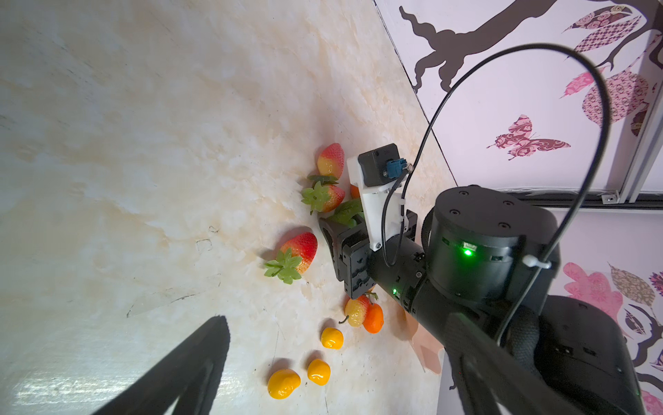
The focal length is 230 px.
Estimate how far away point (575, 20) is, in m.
0.417
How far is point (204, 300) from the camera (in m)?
0.214
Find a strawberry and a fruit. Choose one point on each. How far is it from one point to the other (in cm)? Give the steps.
Strawberry: pixel (321, 196), depth ≈ 28.0 cm
Fruit: pixel (284, 382), depth ≈ 25.4 cm
Gap across the image ≈ 19.5 cm
Depth gap = 28.0 − 25.4 = 2.6 cm
Total distance = √(gap across the image² + depth gap²) = √(19.5² + 2.6²) = 19.7 cm
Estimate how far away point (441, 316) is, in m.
0.180
